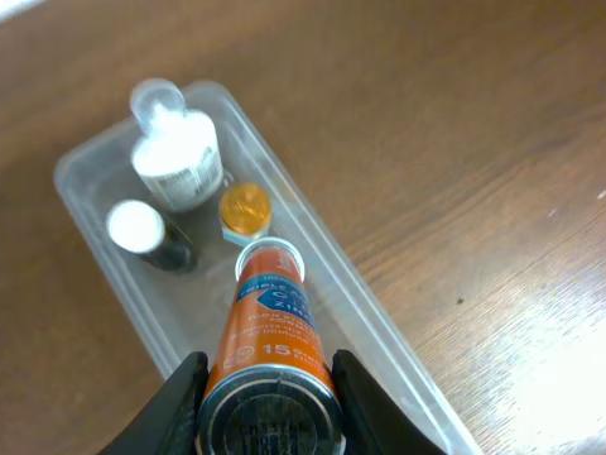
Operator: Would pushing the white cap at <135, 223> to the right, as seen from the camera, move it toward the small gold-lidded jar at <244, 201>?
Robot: Yes
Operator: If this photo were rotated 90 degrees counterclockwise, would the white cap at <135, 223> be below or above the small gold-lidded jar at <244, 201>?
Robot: Below
